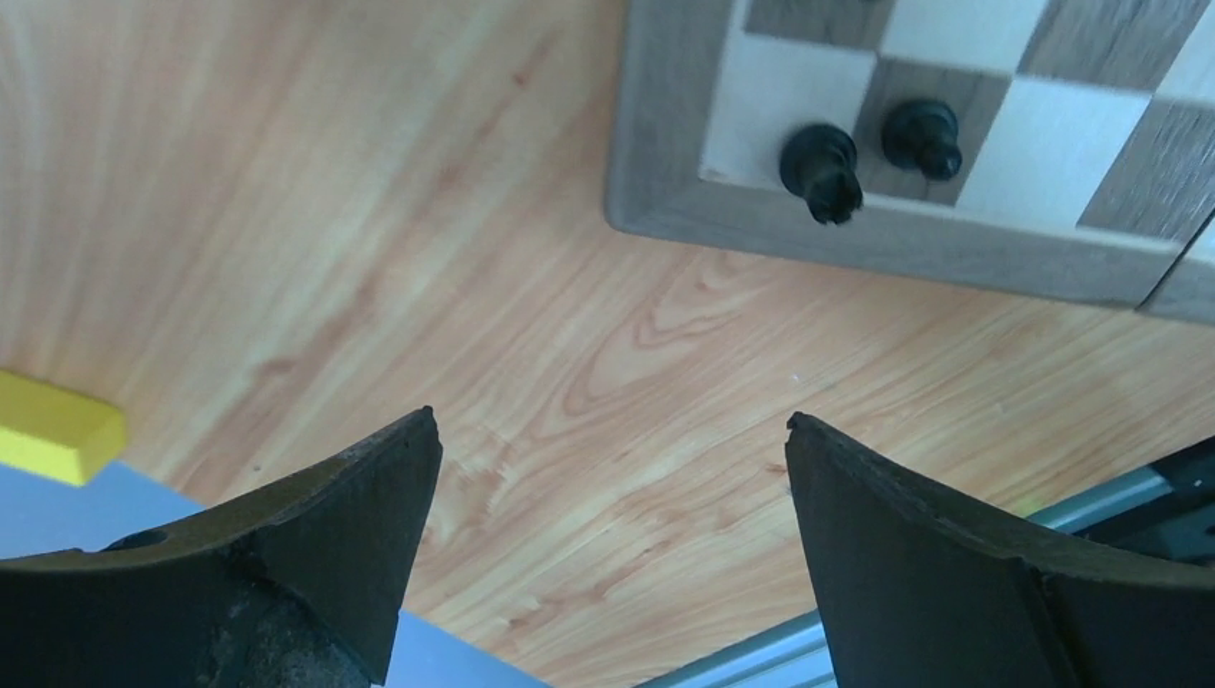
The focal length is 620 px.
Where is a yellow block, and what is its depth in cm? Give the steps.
Pixel: (60, 429)
Edges: (42, 474), (67, 392)
Size in the image = √((67 - 42)² + (474 - 392)²) = 86 px
Real size ≈ 3.3 cm
Depth = focal length · real size / size in the image = 620 · 3.3 / 86 = 23.8 cm
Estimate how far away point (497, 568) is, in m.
0.30
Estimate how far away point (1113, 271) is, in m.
0.16
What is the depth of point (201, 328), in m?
0.23
